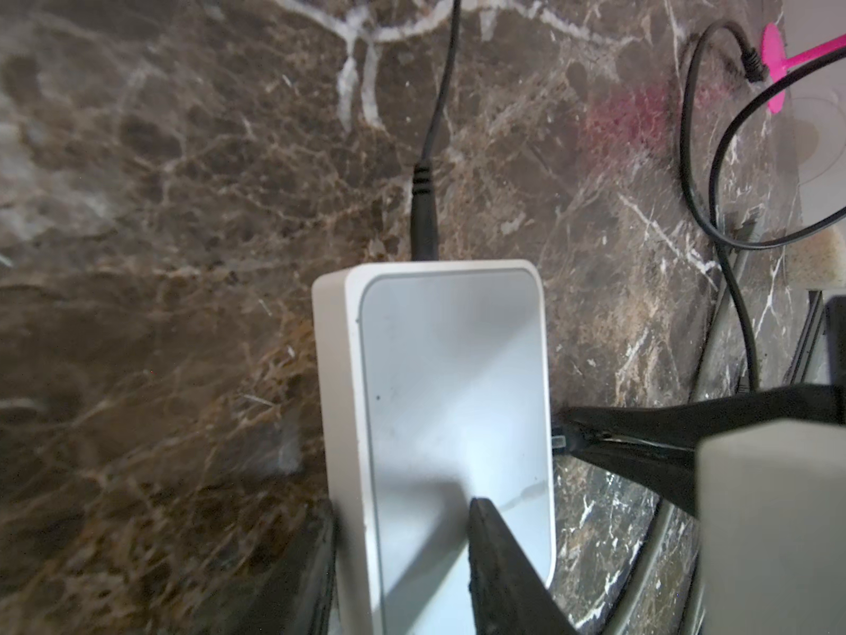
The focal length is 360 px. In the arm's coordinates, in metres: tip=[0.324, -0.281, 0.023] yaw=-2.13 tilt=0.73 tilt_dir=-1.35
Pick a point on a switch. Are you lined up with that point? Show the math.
Switch: at (448, 385)
Spot straight below the gripper: (398, 523)
Error right in the image ≈ 0.009 m
Error up in the image ≈ 0.035 m
Image right, in the arm's axes = (cos(yaw), sin(yaw)) = (cos(-2.13), sin(-2.13)) = (-0.531, -0.848)
Image up, in the arm's axes = (-sin(yaw), cos(yaw)) = (0.848, -0.531)
Move = error right · image right + error up · image up = 0.009 · (-0.531, -0.848) + 0.035 · (0.848, -0.531) = (0.025, -0.026) m
Target = tip + move = (0.324, -0.281) + (0.025, -0.026) = (0.349, -0.307) m
Distance to move = √(0.025² + (-0.026)²) = 0.036 m
Lined up (within 0.02 m)? 0.036 ≥ 0.02, so no
